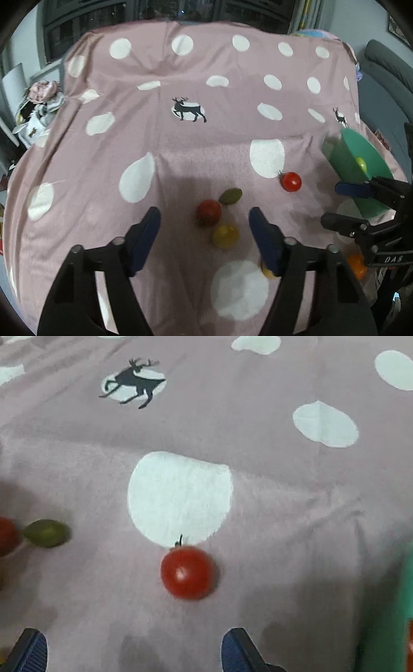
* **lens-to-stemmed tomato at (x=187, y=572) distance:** 17.9 centimetres
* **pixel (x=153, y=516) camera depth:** 21.8 centimetres
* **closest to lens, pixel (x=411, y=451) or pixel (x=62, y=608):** Pixel (x=62, y=608)
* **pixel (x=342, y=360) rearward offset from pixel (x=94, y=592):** 20.9 centimetres
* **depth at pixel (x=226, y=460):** 26.9 centimetres
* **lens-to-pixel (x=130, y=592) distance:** 18.9 centimetres
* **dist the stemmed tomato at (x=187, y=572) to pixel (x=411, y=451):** 27.1 centimetres
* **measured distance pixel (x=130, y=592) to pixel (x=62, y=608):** 4.2 centimetres
